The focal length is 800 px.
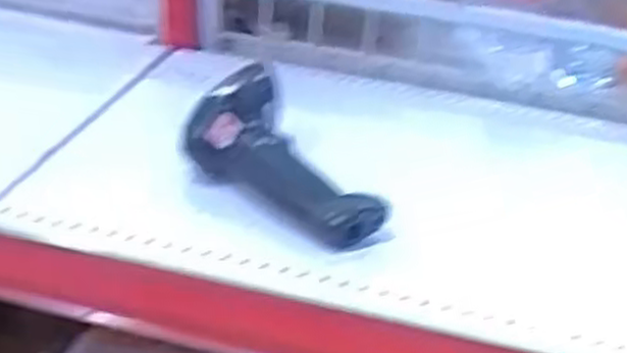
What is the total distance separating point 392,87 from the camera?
0.778 meters

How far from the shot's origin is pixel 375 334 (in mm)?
458

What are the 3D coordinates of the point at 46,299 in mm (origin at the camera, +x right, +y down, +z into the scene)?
(-167, 77, 495)

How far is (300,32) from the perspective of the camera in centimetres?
82.0

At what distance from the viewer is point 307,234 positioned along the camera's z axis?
50.5 cm

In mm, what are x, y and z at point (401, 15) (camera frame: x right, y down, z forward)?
(80, -145, 759)

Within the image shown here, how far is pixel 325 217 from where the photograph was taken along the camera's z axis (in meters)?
0.498

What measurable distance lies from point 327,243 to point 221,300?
76 millimetres

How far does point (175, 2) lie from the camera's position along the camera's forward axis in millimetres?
837

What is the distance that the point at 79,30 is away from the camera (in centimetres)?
80.8

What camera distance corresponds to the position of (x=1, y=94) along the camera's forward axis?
708 mm

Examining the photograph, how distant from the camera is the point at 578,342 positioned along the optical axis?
1.488ft

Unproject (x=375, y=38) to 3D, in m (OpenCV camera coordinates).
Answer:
(0.061, -0.133, 0.804)
